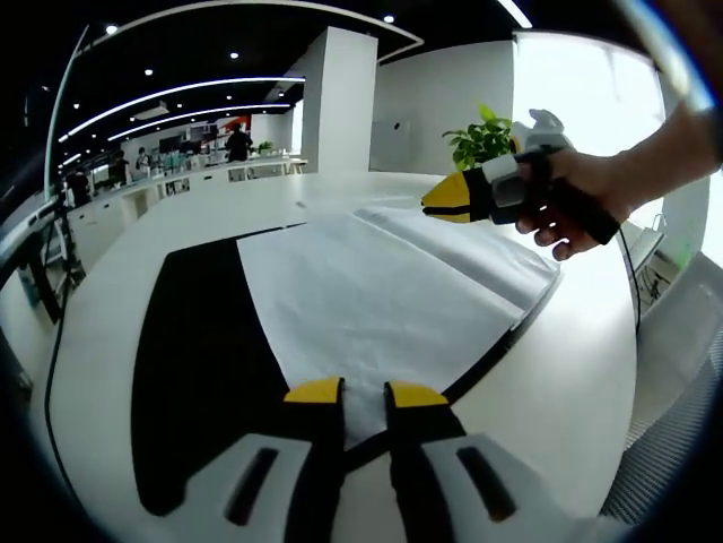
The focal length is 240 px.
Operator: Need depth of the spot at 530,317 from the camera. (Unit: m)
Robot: The camera is 0.182 metres from the spot at 530,317.
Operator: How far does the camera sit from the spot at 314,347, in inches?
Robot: Looks like 5.7 inches.
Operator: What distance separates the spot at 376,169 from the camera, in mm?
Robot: 3536 millimetres from the camera.
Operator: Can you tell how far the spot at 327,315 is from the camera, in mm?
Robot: Approximately 172 millimetres.
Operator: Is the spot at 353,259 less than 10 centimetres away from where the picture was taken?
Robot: Nope.
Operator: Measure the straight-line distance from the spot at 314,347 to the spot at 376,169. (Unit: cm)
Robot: Roughly 378.9 centimetres.
